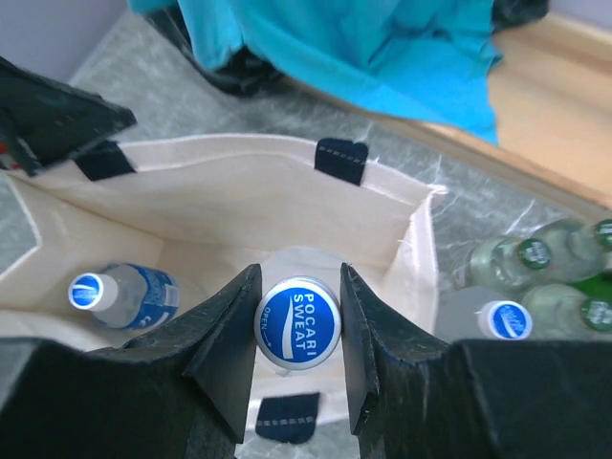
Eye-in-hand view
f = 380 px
In screen terms, is the canvas bag located at [208, 206] up or down from the Pocari Sweat bottle located at [132, 296]?
Answer: up
In the picture, is the Pocari Sweat bottle located at [132, 296] further left or further right than the beverage bottle located at [579, 246]?
Answer: left
If the robot picked up the canvas bag located at [208, 206], would it need to carry it left or right to reach the beverage bottle located at [579, 246]?
Answer: right
